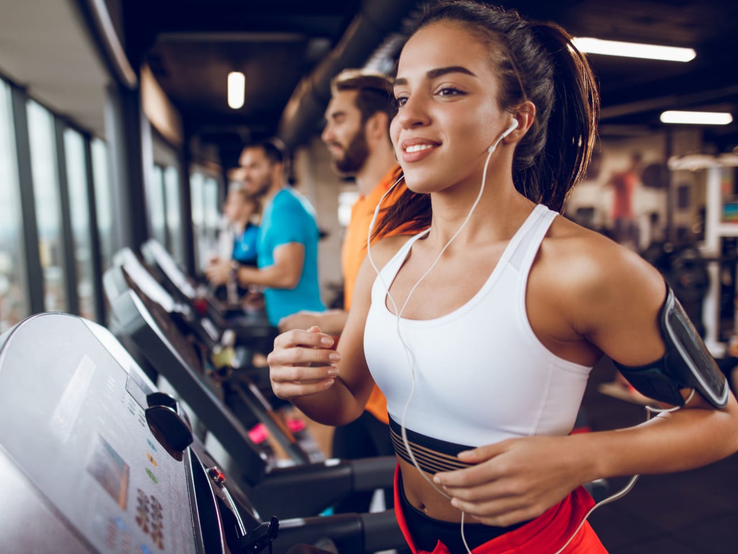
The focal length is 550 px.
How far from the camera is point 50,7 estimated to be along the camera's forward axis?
257 cm

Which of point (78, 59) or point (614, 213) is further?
point (614, 213)

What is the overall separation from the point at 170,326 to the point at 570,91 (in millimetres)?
1123

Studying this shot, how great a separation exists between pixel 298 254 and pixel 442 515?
2.09 m

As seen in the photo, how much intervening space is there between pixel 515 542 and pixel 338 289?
8.33m

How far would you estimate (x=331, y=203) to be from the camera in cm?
1128

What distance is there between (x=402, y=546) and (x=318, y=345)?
0.65 meters

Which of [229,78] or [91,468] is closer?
[91,468]

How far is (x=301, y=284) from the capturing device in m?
3.00

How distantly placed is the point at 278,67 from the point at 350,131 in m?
5.89

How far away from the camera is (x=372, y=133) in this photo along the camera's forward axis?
216 centimetres

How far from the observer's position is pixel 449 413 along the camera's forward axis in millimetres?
838

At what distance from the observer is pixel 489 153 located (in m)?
0.86

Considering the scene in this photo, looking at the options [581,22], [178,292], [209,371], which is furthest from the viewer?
[581,22]

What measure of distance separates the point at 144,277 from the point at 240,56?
5.81 metres

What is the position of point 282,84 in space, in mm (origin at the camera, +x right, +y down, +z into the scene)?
(-1344, -2994, 8516)

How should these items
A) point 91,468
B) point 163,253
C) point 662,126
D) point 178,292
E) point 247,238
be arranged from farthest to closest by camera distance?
point 662,126
point 247,238
point 163,253
point 178,292
point 91,468

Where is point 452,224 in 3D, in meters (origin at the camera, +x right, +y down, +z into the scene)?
(0.14, -0.09, 0.95)

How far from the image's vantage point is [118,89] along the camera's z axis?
14.2 ft

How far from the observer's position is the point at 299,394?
83cm

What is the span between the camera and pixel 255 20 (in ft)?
18.4

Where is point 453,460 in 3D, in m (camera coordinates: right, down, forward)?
(0.13, 0.28, 0.83)

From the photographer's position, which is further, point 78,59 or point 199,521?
point 78,59
